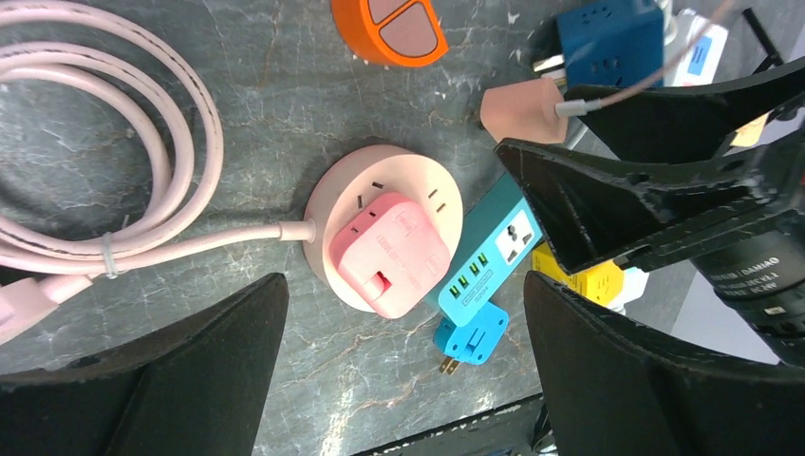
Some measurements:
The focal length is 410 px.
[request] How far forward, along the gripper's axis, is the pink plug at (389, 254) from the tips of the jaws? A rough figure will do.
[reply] roughly 5 cm
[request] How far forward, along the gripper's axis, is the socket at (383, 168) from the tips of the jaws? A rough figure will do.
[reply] roughly 9 cm
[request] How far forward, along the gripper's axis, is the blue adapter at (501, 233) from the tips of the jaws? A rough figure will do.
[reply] roughly 11 cm
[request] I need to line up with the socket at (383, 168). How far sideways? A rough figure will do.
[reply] left by 1 cm
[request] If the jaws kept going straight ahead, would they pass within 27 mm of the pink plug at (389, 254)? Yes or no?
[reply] no
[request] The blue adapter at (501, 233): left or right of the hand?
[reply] right
